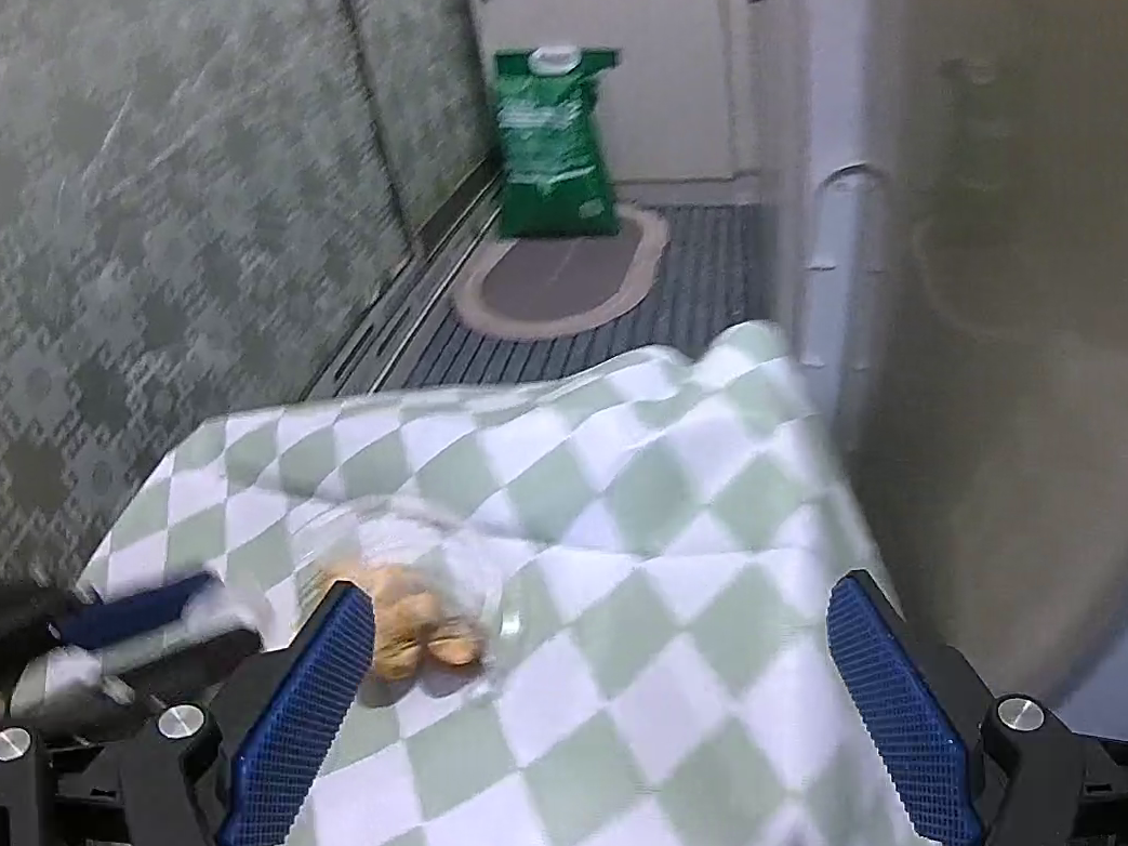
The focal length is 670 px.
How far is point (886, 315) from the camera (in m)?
0.493
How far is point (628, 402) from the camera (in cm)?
25.7
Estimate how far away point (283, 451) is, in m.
0.266
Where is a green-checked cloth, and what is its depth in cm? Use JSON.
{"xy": [657, 834], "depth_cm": 13.5}
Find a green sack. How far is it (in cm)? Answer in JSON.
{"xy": [548, 92], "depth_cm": 129.2}
